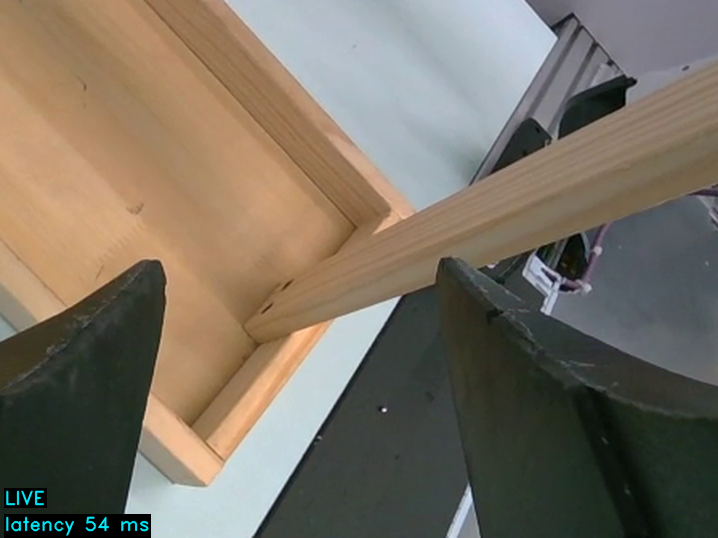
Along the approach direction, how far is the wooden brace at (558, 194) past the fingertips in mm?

51mm

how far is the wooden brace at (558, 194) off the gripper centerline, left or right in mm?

Right 86mm

